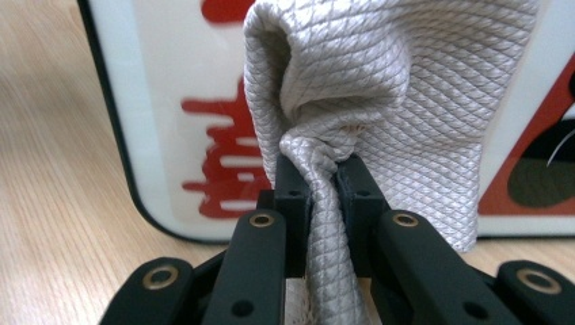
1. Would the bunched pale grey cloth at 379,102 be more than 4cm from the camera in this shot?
Yep
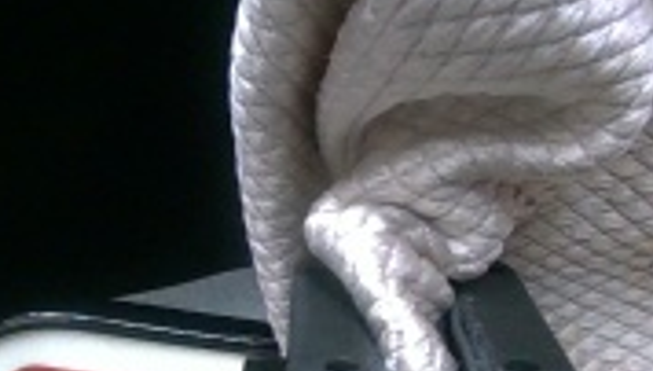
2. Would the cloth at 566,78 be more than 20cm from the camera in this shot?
Nope
